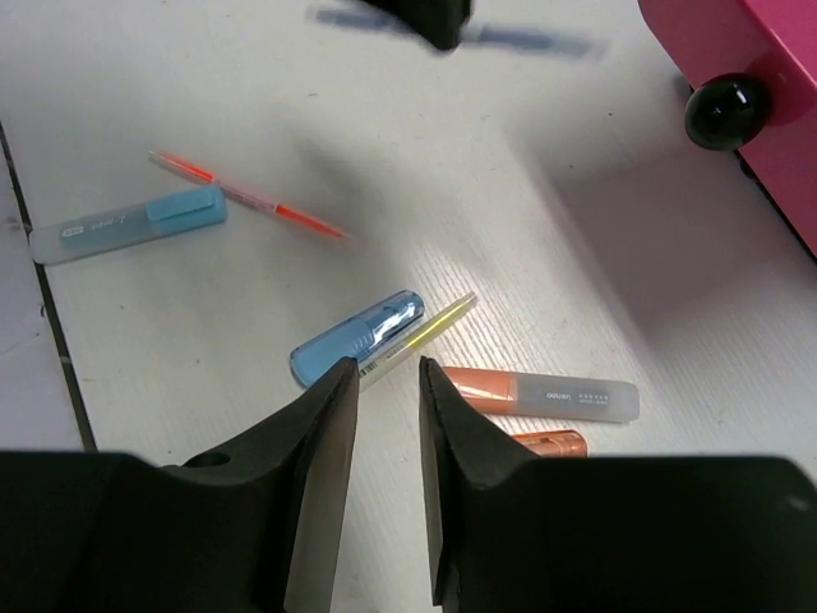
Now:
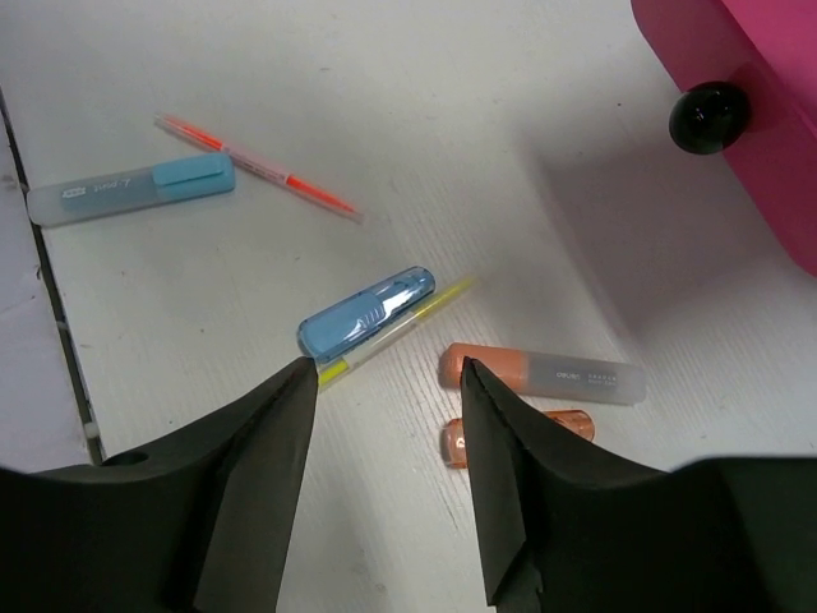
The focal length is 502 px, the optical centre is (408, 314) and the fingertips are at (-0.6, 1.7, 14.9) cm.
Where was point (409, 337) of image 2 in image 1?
[402, 364]
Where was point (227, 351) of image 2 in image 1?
[222, 381]
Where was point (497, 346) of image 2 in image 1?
[488, 368]
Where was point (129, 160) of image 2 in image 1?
[124, 196]
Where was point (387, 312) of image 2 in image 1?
[376, 338]
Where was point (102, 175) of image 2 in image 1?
[99, 213]
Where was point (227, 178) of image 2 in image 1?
[218, 210]
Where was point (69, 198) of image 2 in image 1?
[68, 237]
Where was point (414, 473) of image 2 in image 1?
[404, 495]
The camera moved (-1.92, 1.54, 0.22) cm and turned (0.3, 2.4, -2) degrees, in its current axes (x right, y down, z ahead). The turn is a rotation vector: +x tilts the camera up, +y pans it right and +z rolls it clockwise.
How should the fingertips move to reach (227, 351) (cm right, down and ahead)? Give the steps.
Same point in image 1: (222, 381)
Lens distortion: small
With the camera's turn undone = (222, 381) rotated by (-0.3, -2.4, 2) degrees = (195, 378)
Disparity in x = 195 - 227 = -32 px
Pixels from centre = 195 - 408 = -213 px
Depth = (focal length × move right - pixels from centre × move ahead) / disparity = (502 × (-1.92) - (-213) × 0.22) / (-32) = (-963.84 - (-46.86)) / (-32) = -916.98 / (-32) = 28.7 cm
Right of the camera = (x - centre x) × depth / focal length = (227 - 408) × 28.7 / 502 = -10.3 cm
Down from the camera = (y - centre y) × depth / focal length = (351 - 314) × 28.7 / 502 = 2.1 cm
Offset = (right, down, depth) - fingertips = (-10.3, 2.1, 28.7) - (-0.6, 1.7, 14.9) = (-9.7, 0.4, 13.8) cm
Between the fingers? no
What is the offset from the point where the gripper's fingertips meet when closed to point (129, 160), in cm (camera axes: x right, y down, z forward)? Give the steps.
Same point in image 1: (124, 196)
Lens distortion: small
With the camera's turn undone = (124, 196) rotated by (-0.3, -2.4, 2) degrees = (100, 185)
Disparity in x = 100 - 129 = -29 px
Pixels from centre = 100 - 408 = -308 px
Depth = (focal length × move right - pixels from centre × move ahead) / disparity = (502 × (-1.92) - (-308) × 0.22) / (-29) = (-963.84 - (-67.76)) / (-29) = -896.08 / (-29) = 30.9 cm
Right of the camera ≈ -17.4 cm
Down from the camera ≈ -9.6 cm
Offset = (right, down, depth) - fingertips = (-17.4, -9.6, 30.9) - (-0.6, 1.7, 14.9) = (-16.8, -11.3, 16.0) cm
Between the fingers? no
